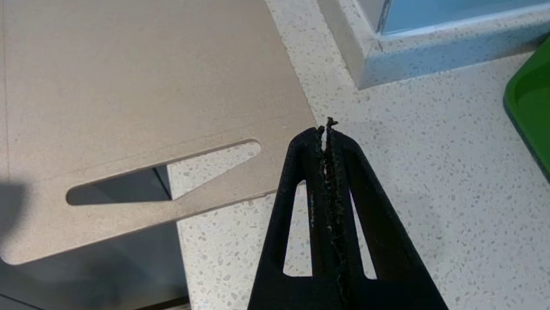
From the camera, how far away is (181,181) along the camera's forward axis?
332mm

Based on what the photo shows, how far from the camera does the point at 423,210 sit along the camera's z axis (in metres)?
0.317

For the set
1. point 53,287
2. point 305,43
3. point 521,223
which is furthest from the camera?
point 53,287

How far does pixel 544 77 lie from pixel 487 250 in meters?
0.169

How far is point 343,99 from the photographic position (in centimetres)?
36.6

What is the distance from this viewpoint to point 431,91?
0.369 m

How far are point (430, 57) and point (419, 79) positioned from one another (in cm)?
2.3

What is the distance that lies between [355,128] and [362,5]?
0.323 feet

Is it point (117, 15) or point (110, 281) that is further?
point (110, 281)

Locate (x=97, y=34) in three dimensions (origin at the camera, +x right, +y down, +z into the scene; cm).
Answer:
(-16.3, -11.2, 40.5)

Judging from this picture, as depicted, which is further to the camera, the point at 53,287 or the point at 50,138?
the point at 53,287

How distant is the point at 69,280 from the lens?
734mm

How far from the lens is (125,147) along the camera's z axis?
1.129 feet

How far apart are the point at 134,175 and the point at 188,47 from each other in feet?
0.428

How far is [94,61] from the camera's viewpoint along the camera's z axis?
0.389 meters

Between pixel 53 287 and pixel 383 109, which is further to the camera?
pixel 53 287

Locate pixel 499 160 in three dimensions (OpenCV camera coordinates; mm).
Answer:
(179, 4, 337)

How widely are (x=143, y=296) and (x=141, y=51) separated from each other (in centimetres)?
72.1

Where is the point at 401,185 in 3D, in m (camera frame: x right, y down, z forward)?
(0.097, 0.023, 0.326)

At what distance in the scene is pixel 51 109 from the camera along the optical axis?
1.198 ft

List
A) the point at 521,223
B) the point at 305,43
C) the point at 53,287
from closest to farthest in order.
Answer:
the point at 521,223
the point at 305,43
the point at 53,287

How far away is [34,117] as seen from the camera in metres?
0.362

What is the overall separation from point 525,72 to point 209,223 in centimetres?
28.8
